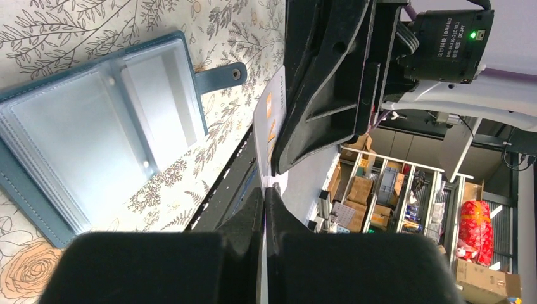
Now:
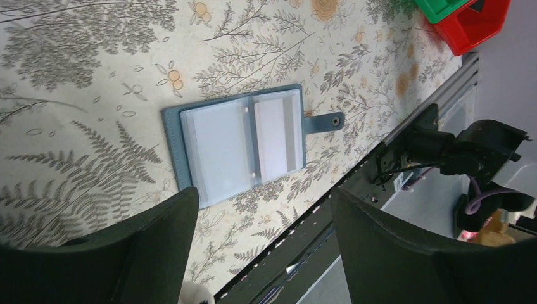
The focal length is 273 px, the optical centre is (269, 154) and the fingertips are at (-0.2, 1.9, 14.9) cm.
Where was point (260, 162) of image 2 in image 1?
[150, 145]
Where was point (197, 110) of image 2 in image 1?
[21, 100]
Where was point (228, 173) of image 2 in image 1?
[110, 173]
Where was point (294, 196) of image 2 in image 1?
[201, 169]
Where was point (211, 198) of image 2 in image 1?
[93, 215]
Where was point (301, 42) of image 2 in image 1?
out of view
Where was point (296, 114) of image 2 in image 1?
[184, 73]
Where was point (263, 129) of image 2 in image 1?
[143, 103]
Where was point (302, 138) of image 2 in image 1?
[197, 101]
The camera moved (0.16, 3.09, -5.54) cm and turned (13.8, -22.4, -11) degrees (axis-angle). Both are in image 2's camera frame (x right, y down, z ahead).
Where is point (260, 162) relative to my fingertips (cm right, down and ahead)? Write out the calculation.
In image 1: (150, 145)
Lens distortion: small
Corrected for the turn = (150, 145) rotated by (-13.8, 22.4, 11) degrees = (260, 199)
Parallax in y = 199 - 162 = 37 px
Pixels from centre = 199 - 154 = 45 px
Depth = (focal length * move down - pixels from centre * move ahead) / parallax = (273 * 3.09 - 45 * (-5.54)) / 37 = (843.57 - (-249.3)) / 37 = 1092.87 / 37 = 29.5 cm
Right of the camera = (x - centre x) * depth / focal length = (260 - 269) * 29.5 / 273 = -1.0 cm
Down from the camera = (y - centre y) * depth / focal length = (162 - 154) * 29.5 / 273 = 0.9 cm
From the fingertips = (right, down, depth) - fingertips = (-1.0, 0.9, 29.5) - (-0.2, 1.9, 14.9) = (-0.8, -1.0, 14.6) cm
Between the fingers? no
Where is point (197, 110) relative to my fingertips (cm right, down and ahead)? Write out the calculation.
In image 1: (21, 100)
Lens distortion: small
Corrected for the turn = (21, 100) rotated by (-13.8, 22.4, 11) degrees = (179, 144)
Parallax in y = 144 - 110 = 34 px
Pixels from centre = 144 - 154 = -10 px
Depth = (focal length * move down - pixels from centre * move ahead) / parallax = (273 * 3.09 - (-10) * (-5.54)) / 34 = (843.57 - 55.4) / 34 = 788.17 / 34 = 23.2 cm
Right of the camera = (x - centre x) * depth / focal length = (197 - 269) * 23.2 / 273 = -6.1 cm
Down from the camera = (y - centre y) * depth / focal length = (110 - 154) * 23.2 / 273 = -3.7 cm
From the fingertips = (right, down, depth) - fingertips = (-6.1, -3.7, 23.2) - (-0.2, 1.9, 14.9) = (-5.9, -5.6, 8.3) cm
Between the fingers? no
